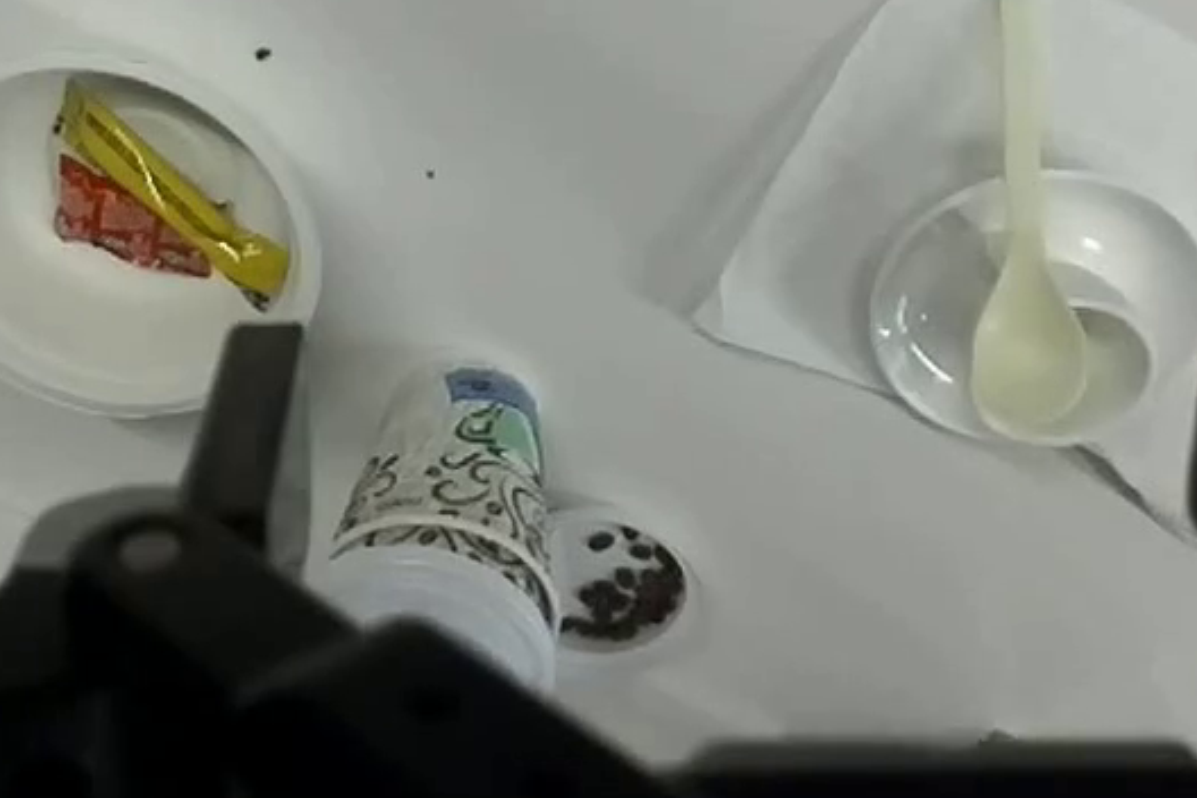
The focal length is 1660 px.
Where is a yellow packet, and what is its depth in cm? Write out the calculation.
Pixel: (250, 259)
Edges: (63, 104), (282, 287)
Span in pixels = sqrt((282 - 63)^2 + (287 - 104)^2) = 285 px
Actual span ≈ 10.6 cm
Depth = focal length * actual span / span in pixels = 1660 * 10.6 / 285 = 61.7 cm
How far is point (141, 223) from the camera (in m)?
0.63
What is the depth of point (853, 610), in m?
0.70
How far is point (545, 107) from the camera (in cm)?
60.0
